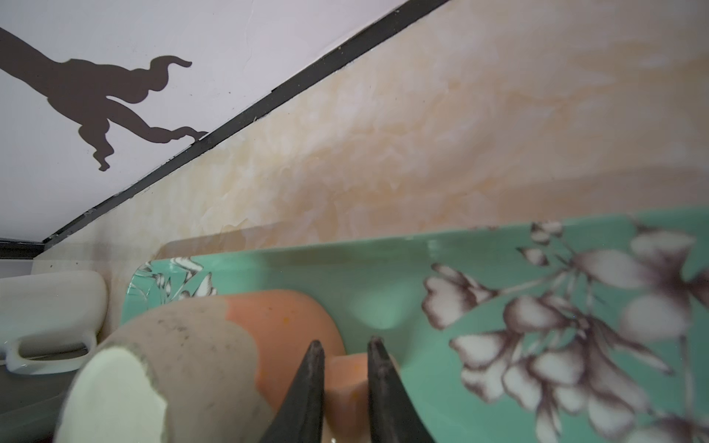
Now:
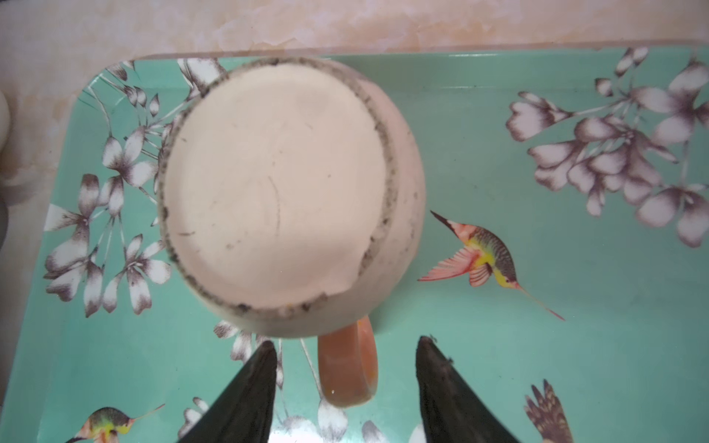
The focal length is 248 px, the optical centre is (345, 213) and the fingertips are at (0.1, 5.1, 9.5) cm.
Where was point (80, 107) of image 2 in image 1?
[127, 298]
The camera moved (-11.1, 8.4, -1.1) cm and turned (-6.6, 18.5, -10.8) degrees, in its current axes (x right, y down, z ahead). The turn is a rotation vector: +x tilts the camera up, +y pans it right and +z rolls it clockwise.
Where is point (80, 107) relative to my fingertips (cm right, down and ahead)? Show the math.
Same point in image 1: (127, 298)
Lens distortion: small
With the camera's turn undone = (127, 298) rotated by (6.6, -18.5, 10.8) degrees = (-87, 230)
Disparity in x = -87 - 80 = -167 px
Pixels from centre = -87 - 345 = -432 px
Depth = (focal length * move right - pixels from centre * move ahead) / disparity = (248 * (-11.1) - (-432) * (-1.1)) / (-167) = (-2752.8 - 475.2) / (-167) = -3228 / (-167) = 19.3 cm
Right of the camera ~ -20.6 cm
Down from the camera ~ -7.7 cm
From the fingertips = (right, down, depth) - fingertips = (-20.6, -7.7, 19.3) - (0.1, 5.1, 9.5) = (-20.7, -12.8, 9.8) cm
Would closing now pinch that exact spot? no
